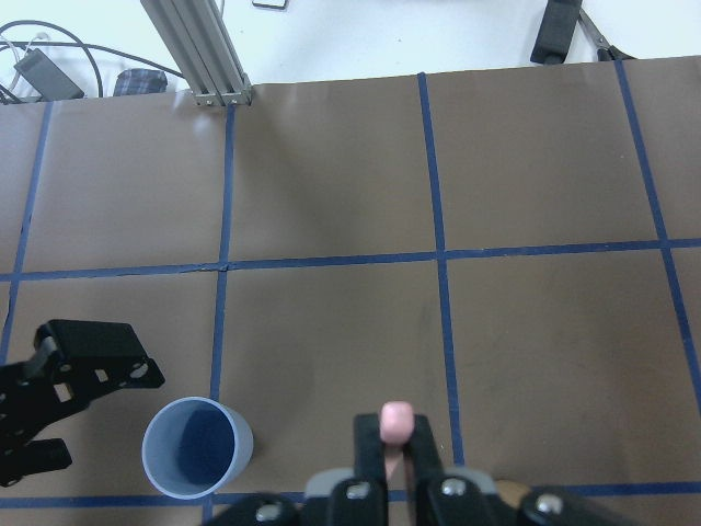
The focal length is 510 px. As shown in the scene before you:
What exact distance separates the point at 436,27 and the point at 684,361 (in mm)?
536

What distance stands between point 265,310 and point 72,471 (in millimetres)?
251

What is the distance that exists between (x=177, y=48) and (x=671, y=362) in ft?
1.953

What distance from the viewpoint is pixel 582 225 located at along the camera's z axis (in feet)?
1.806

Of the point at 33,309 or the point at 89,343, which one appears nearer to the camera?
the point at 89,343

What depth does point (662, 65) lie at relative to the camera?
0.606m

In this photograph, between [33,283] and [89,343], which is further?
[33,283]

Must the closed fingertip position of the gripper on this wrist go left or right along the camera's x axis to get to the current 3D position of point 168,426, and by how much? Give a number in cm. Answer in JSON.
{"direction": "left", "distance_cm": 17.1}

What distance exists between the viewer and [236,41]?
0.755m

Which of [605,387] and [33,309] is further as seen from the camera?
[33,309]

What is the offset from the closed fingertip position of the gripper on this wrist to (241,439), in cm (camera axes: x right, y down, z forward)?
(-10.5, 9.1, 26.8)

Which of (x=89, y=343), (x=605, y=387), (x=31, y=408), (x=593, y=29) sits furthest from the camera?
(x=593, y=29)

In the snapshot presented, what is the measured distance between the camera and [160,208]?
59.7cm

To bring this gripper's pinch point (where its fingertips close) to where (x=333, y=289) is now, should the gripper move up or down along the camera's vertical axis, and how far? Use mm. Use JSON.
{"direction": "up", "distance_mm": 29}

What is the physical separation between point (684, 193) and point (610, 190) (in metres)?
0.078

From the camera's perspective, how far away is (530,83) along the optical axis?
0.609m

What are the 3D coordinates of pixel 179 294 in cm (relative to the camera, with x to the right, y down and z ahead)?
(-19.2, 3.4, 56.3)

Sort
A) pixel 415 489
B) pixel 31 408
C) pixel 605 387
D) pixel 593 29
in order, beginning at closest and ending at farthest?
1. pixel 415 489
2. pixel 31 408
3. pixel 605 387
4. pixel 593 29

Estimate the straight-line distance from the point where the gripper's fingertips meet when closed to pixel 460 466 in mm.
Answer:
365

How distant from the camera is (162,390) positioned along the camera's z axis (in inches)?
20.94

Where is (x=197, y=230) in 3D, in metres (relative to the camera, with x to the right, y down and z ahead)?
(-0.178, -0.037, 0.585)

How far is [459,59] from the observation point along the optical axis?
0.715 metres

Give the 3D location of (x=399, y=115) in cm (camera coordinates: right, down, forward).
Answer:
(5.6, -17.7, 61.0)

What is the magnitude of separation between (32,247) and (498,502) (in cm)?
63.5

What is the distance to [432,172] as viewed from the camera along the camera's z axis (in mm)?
584

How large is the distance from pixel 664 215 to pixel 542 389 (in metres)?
0.235

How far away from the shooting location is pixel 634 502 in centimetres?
46.5
